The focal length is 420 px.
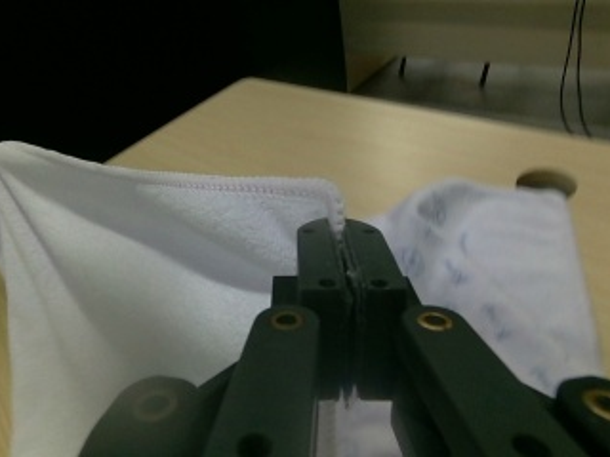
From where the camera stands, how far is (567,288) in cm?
29.5

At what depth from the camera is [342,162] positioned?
1.599 feet

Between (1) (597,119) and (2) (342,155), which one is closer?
(2) (342,155)

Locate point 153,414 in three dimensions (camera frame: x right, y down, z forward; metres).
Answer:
(-0.020, 0.024, 0.054)

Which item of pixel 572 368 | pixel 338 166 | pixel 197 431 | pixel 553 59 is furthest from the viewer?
pixel 553 59

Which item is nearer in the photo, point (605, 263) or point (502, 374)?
point (502, 374)

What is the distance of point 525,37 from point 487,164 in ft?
3.975

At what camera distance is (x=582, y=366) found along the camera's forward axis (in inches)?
10.04

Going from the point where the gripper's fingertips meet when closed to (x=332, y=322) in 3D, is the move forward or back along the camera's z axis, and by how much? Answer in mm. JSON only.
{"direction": "back", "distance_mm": 34}

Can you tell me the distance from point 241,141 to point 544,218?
39.3 cm

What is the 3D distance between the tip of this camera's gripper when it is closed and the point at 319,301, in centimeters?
3.5

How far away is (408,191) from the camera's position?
42.3 centimetres

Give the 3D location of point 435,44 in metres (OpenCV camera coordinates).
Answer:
(0.491, -0.694, 1.563)

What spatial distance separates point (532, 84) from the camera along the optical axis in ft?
5.896

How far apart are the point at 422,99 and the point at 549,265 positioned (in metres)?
1.776

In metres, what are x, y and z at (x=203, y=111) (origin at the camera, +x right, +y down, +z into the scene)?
(-0.172, -0.198, 0.695)

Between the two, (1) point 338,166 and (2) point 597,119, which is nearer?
(1) point 338,166

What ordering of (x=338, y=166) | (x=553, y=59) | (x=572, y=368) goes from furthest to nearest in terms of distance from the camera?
1. (x=553, y=59)
2. (x=338, y=166)
3. (x=572, y=368)

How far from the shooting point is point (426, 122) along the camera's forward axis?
20.06 inches

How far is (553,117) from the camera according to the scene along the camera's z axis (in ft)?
5.234

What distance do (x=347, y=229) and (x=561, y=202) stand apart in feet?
1.058

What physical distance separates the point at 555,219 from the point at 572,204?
0.118ft

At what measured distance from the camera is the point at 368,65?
7.241 ft

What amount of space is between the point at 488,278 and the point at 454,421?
0.271m

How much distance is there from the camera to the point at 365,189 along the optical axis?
0.442 metres

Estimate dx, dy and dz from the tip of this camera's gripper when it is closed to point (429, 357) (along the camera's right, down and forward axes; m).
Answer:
(0.011, 0.013, -0.051)

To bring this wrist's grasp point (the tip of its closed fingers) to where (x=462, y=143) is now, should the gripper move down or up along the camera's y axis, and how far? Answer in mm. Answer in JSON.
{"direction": "up", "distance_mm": 101}
